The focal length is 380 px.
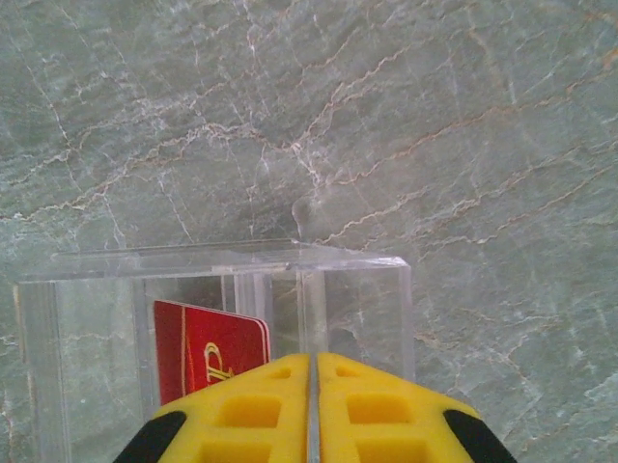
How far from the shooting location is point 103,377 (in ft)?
0.472

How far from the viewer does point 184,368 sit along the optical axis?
135 mm

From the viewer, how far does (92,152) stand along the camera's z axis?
0.466 ft

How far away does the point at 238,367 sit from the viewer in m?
0.122

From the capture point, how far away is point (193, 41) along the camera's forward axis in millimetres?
145

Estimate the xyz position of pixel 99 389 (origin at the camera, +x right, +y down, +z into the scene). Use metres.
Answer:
(-0.082, 0.062, 0.144)

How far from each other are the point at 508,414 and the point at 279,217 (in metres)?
0.130

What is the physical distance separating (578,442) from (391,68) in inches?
7.14

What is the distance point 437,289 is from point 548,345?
0.057m

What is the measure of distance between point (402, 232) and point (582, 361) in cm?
10.0

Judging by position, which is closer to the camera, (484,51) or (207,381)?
(207,381)

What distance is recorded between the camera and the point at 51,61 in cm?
14.0

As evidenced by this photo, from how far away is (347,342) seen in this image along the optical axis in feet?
0.504

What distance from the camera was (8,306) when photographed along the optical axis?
0.140 metres

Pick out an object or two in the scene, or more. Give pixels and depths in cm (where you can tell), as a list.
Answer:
- clear slotted plastic rack [352,309]
- small red plastic credit card [208,352]: 12.9 cm

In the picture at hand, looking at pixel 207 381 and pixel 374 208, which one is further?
pixel 374 208

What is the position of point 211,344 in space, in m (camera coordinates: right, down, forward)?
(-0.034, 0.040, 0.128)
